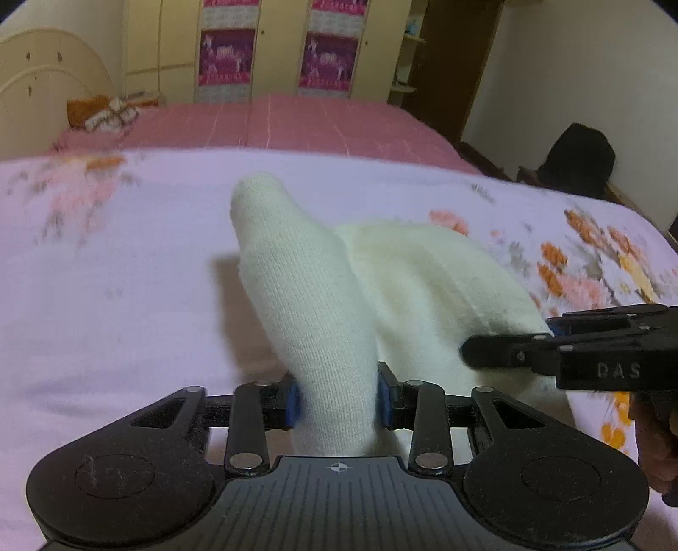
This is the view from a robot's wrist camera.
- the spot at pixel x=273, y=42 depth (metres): 1.67
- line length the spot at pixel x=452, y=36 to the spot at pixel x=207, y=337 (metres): 3.45
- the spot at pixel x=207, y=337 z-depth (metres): 0.21
